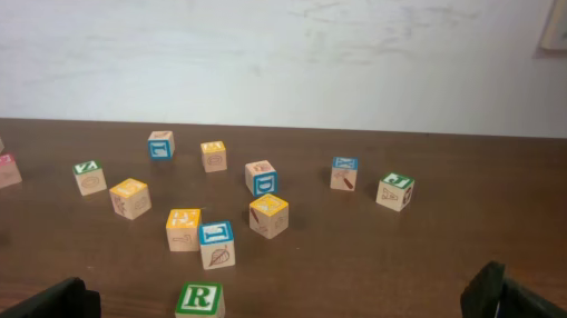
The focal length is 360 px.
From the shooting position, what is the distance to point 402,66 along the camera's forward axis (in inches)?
22.56

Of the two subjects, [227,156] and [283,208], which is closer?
[283,208]

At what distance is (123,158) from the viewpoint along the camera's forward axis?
0.52 m

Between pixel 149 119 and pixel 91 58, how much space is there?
13.6cm

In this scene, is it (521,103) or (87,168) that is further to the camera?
(521,103)

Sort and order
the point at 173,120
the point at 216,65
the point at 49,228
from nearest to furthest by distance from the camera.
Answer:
the point at 49,228 < the point at 216,65 < the point at 173,120

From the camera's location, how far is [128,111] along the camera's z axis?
637mm

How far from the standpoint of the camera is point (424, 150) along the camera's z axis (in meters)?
0.56

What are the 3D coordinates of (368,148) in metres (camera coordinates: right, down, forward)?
(0.130, -0.016, 0.568)

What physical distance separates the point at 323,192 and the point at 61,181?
0.34 meters

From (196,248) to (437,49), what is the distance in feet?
1.49

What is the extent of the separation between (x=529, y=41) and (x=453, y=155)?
195 millimetres

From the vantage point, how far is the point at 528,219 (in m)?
0.41

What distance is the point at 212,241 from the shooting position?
0.32 meters

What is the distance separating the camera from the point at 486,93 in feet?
1.93

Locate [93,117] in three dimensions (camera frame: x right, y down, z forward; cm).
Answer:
(-35.0, -7.7, 64.6)

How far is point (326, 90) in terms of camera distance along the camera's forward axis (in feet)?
1.97

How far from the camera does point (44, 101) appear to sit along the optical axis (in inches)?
25.09

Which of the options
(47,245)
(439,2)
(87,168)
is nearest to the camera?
(47,245)

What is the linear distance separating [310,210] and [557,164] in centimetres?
38.5

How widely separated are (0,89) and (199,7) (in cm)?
41.0

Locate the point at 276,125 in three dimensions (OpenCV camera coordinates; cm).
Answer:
(-1.2, -5.9, 63.3)

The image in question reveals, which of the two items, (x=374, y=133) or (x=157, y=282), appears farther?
(x=374, y=133)
